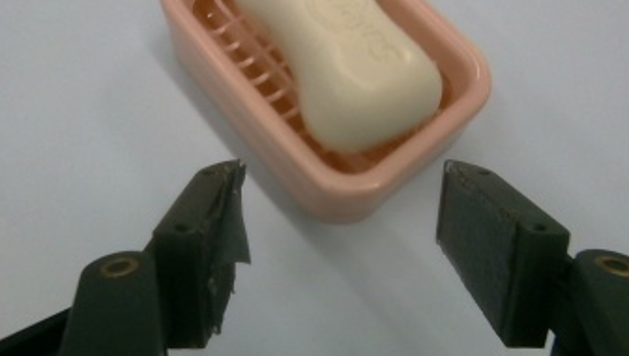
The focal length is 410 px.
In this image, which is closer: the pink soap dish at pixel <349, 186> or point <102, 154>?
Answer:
the pink soap dish at pixel <349, 186>
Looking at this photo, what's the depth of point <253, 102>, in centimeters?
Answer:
around 14.3 centimeters
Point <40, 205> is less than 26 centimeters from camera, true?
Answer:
yes
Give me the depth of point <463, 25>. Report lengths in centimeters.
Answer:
around 19.6 centimeters
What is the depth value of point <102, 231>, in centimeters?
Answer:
around 15.3 centimeters
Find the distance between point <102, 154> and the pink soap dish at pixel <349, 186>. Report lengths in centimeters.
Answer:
around 10.3 centimeters
